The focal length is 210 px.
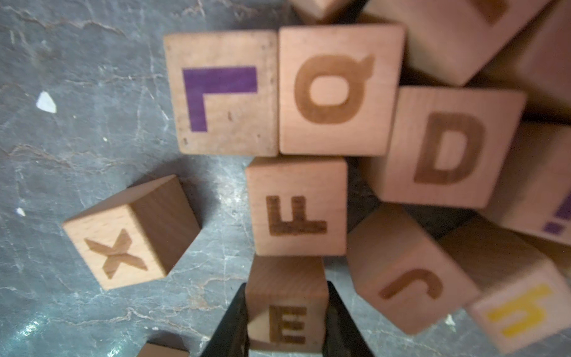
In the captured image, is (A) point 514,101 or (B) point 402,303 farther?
(B) point 402,303

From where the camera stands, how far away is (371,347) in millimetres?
127

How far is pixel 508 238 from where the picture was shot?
0.257 ft

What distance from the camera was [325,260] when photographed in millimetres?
110

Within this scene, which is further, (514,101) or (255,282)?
(255,282)

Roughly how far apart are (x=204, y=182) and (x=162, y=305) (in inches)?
3.31

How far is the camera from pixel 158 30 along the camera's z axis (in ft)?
0.264

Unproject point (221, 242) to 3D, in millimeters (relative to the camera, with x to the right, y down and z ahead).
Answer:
(-33, 31, 110)

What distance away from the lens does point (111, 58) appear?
85 mm

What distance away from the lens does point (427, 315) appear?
77mm

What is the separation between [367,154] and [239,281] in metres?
0.096

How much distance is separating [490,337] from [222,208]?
117mm

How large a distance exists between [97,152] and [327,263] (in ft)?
0.405

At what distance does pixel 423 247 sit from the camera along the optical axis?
0.068 metres

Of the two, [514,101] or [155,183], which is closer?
[514,101]

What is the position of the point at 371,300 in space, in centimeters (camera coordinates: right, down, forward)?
(3.1, 4.1, 7.6)

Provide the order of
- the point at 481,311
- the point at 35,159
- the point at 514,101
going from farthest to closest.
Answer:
the point at 35,159, the point at 481,311, the point at 514,101

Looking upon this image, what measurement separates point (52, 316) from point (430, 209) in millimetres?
235

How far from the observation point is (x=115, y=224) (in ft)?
0.242

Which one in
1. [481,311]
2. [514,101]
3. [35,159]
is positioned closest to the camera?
[514,101]

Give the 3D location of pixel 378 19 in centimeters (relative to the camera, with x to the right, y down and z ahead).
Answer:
(2.5, -3.9, 5.6)

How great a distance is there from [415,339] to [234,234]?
118 millimetres

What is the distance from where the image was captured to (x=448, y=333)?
0.119 meters
